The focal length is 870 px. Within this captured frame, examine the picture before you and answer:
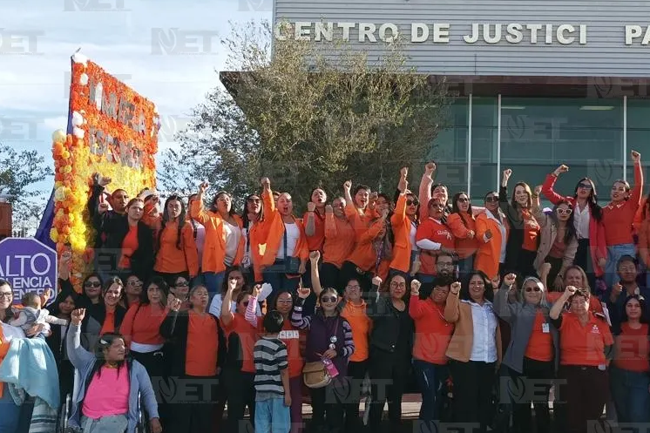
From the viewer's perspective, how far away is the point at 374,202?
9398 mm

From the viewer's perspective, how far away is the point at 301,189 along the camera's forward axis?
16091 mm

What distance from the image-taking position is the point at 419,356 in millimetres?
8198

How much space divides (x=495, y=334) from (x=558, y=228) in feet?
5.08

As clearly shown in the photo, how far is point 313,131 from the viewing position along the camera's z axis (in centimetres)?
1584

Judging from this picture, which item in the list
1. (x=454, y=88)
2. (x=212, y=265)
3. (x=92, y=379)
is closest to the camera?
(x=92, y=379)

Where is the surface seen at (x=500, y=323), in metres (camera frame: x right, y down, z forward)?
(1.72, 1.05, 8.46)

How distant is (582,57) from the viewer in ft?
66.0

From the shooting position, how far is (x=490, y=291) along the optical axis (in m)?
8.47

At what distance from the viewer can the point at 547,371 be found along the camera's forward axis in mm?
8138

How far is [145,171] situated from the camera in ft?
37.9

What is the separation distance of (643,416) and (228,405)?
3.84 meters

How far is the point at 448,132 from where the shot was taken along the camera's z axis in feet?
65.4

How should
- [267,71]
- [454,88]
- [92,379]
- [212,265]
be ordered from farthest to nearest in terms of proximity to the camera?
[454,88]
[267,71]
[212,265]
[92,379]

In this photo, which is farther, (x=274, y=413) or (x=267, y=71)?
(x=267, y=71)

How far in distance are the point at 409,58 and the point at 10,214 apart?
1085 centimetres

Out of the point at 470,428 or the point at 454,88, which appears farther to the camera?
the point at 454,88

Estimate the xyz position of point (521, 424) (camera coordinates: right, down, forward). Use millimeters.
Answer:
(1880, 1992, 8281)

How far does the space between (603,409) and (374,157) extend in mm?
9023

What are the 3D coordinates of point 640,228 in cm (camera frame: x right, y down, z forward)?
(327, 13, 886)

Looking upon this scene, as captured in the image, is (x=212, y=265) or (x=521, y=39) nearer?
(x=212, y=265)

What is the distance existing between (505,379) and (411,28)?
13372 mm

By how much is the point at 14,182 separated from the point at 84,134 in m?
18.0
